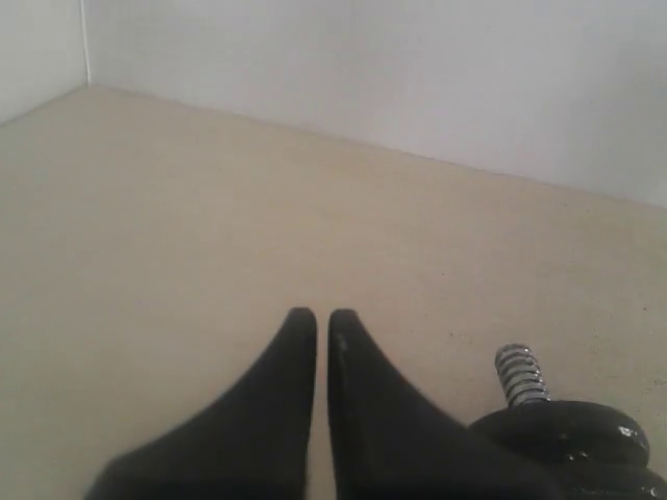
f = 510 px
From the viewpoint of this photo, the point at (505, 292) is 45 cm away.
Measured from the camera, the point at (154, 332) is 35 cm away.
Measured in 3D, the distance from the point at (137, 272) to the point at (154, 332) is 7 cm.
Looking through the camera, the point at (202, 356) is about 34 cm away.
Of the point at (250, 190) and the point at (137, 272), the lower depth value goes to the point at (137, 272).
